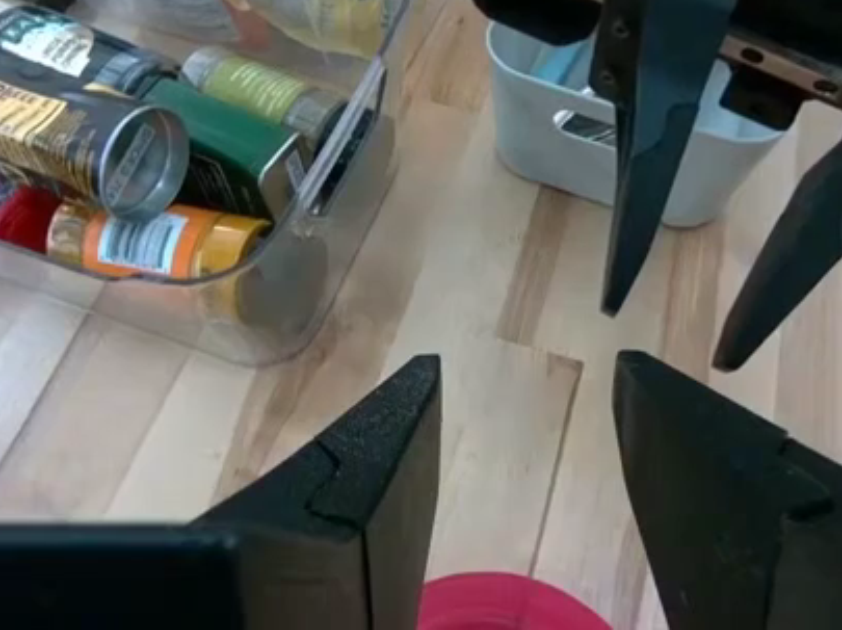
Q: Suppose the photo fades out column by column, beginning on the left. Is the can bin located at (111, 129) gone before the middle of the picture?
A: yes
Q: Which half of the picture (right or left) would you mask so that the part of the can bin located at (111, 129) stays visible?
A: right
